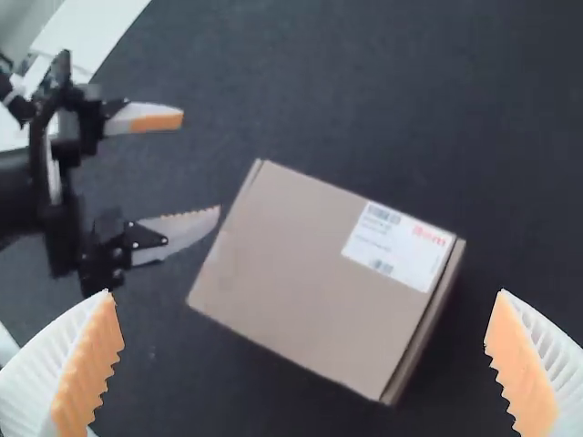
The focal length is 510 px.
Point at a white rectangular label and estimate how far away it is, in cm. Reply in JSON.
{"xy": [395, 245], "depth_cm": 34.6}
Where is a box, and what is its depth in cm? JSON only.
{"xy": [324, 275], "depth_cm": 35.5}
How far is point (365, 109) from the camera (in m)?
0.493
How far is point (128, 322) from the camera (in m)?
0.496
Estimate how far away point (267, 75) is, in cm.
54.1
